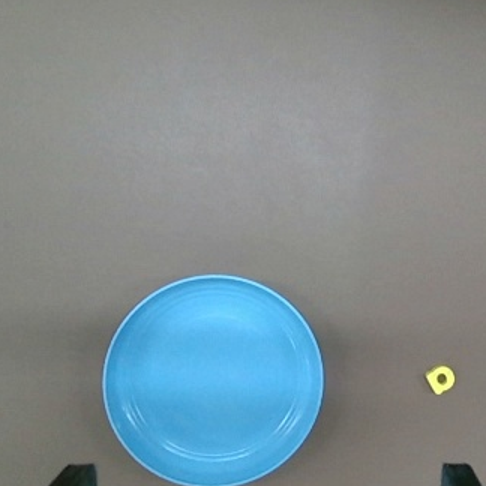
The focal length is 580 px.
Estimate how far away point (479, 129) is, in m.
0.568
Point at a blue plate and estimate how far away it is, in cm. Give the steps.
Position in the image: (215, 366)
Endpoints: (104, 382), (323, 382)
Apparent span = 323 - 104 = 219 px
Physical span: about 19.8 cm
Distance from the camera = focal length * physical span / apparent span = 580 * 19.8 / 219 = 52.4 cm
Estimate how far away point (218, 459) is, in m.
0.550
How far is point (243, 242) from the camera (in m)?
0.549
